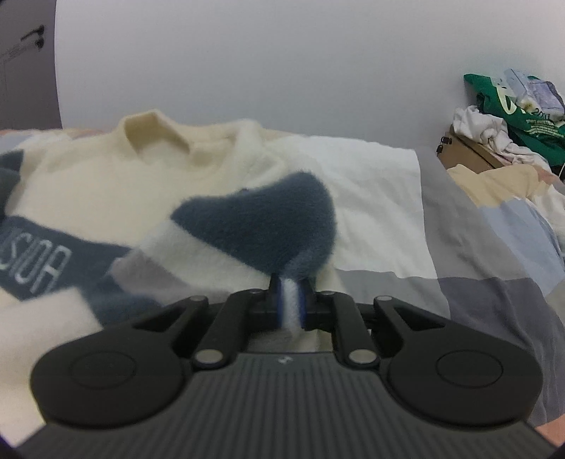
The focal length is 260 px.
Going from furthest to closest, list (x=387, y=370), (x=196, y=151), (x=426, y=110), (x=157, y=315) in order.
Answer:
(x=426, y=110) > (x=196, y=151) > (x=157, y=315) > (x=387, y=370)

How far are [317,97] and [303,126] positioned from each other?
0.10 m

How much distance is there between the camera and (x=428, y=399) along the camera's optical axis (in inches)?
1.59

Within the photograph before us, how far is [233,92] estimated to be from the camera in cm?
73.7

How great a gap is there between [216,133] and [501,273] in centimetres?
37.7

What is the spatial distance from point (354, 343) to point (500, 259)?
245 millimetres

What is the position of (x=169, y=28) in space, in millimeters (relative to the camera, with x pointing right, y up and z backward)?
(-372, 612, -598)

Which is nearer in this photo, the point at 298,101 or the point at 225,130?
the point at 225,130

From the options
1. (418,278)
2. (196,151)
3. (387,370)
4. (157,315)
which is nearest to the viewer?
(387,370)

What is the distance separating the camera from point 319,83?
710 mm

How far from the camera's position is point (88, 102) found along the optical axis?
0.75m

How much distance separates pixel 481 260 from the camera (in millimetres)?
207

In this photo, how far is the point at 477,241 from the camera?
0.721ft

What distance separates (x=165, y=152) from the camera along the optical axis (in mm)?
296

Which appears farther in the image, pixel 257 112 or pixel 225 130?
pixel 257 112

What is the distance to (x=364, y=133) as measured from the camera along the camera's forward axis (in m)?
0.80

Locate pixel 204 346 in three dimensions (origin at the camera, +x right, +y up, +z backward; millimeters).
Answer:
(-22, -32, -61)

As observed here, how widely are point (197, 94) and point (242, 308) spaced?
33.12 inches

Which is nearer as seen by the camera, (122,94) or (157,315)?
(157,315)

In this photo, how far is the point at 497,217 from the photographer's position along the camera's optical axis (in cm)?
29.0

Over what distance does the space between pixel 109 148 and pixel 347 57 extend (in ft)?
2.21

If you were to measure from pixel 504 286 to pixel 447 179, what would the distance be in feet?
0.43

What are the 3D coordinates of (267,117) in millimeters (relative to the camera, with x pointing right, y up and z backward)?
(-65, 332, -786)
